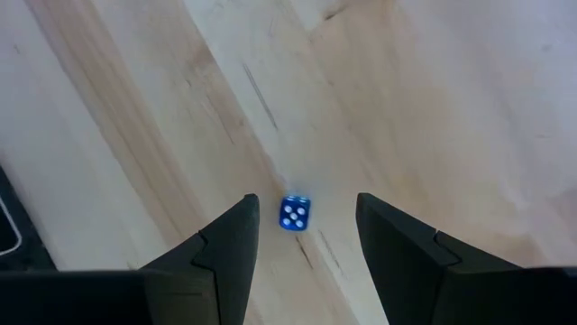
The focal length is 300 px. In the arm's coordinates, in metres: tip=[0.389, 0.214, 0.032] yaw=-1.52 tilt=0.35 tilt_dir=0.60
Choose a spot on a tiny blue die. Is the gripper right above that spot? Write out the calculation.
Tiny blue die: at (295, 214)
Where the gripper would land: (322, 194)
Offset right in the picture ≈ -0.011 m
Offset up in the picture ≈ -0.007 m
Picture right, in the arm's axes = (cos(yaw), sin(yaw)) = (cos(-1.52), sin(-1.52)) = (0.051, -0.999)
Picture up, in the arm's axes = (-sin(yaw), cos(yaw)) = (0.999, 0.051)
Move = offset right × picture right + offset up × picture up = -0.011 × (0.051, -0.999) + (-0.007) × (0.999, 0.051) = (-0.008, 0.011) m
Goal = tip + move = (0.389, 0.214) + (-0.008, 0.011) = (0.381, 0.225) m
Distance to move = √((-0.008)² + 0.011²) = 0.014 m
Lined up (within 0.02 m)? 0.014 < 0.02, so yes
